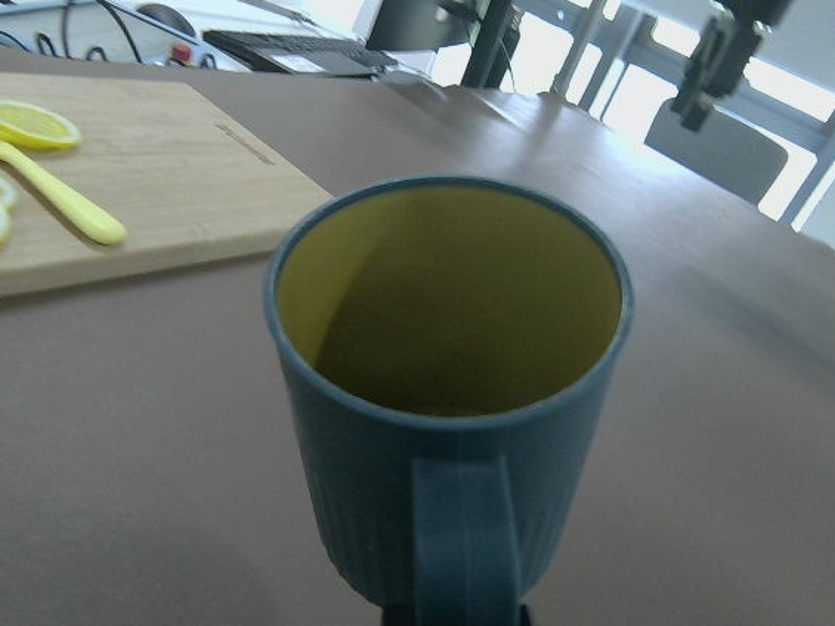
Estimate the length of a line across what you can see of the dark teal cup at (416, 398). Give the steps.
Real span ≈ 10.6 cm
Edge pixels: (354, 588), (487, 181)
Span in the image = √((487 − 354)² + (588 − 181)²) = 428 px
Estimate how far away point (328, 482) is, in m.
0.148
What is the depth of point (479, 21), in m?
1.246
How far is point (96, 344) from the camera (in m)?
0.333
